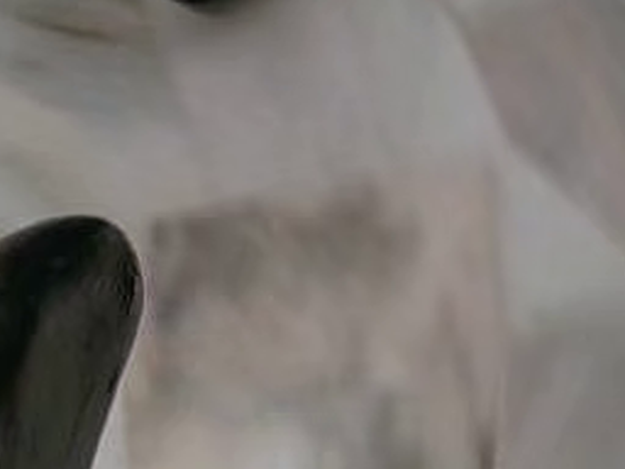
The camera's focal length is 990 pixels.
viewer distance to the spot at column 311, row 167	87.6 cm
viewer distance to the spot at column 10, row 260	8.3 cm
viewer distance to the spot at column 93, row 304	8.6 cm
viewer distance to the spot at column 504, row 201	90.7 cm
